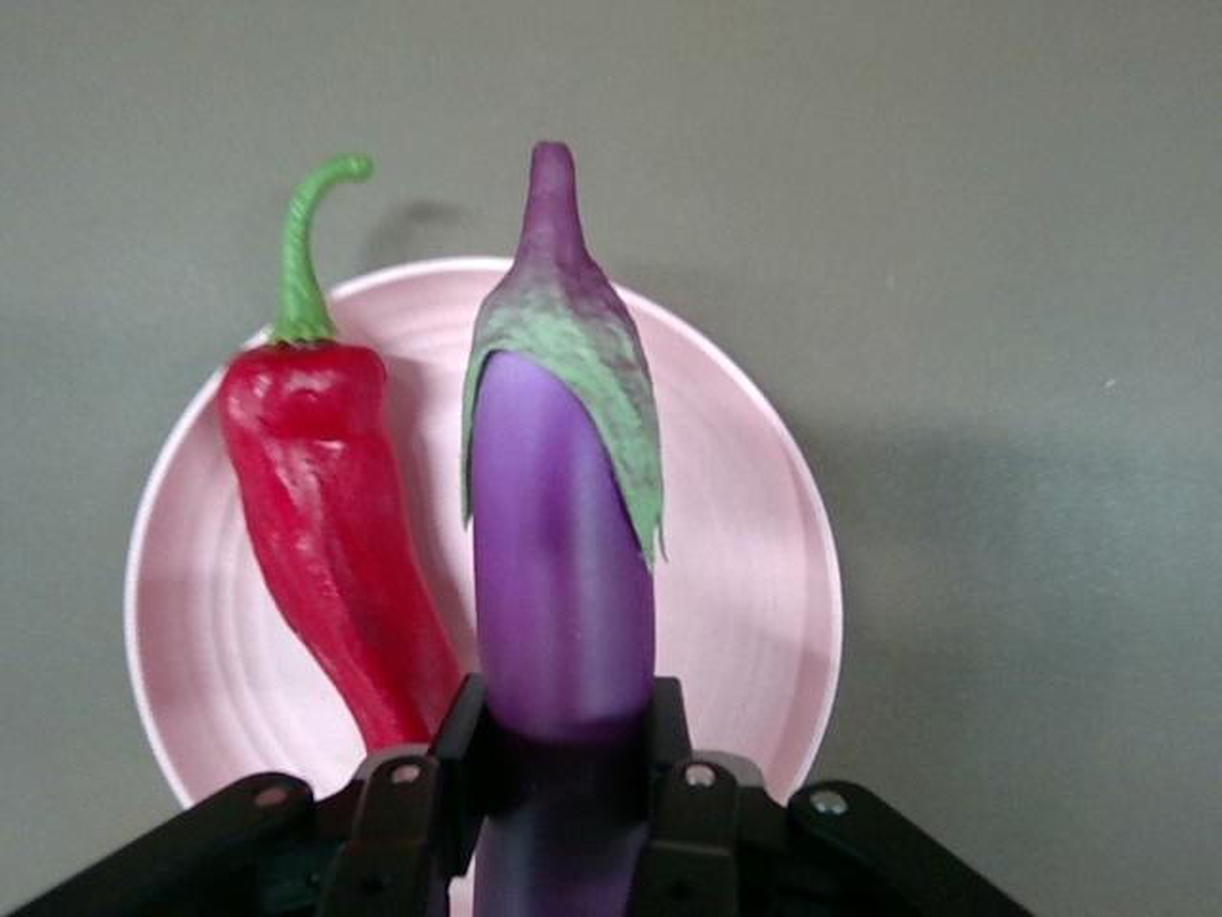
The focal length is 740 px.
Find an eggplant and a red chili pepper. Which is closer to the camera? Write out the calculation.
Eggplant: at (558, 554), depth: about 12.1 cm
Red chili pepper: at (335, 545), depth: about 18.9 cm
Compare the depths: 12.1 < 18.9
Closer: eggplant
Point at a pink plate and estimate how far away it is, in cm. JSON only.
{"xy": [755, 575], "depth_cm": 21.4}
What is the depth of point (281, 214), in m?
0.226
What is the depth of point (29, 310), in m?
0.229
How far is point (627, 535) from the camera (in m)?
0.124
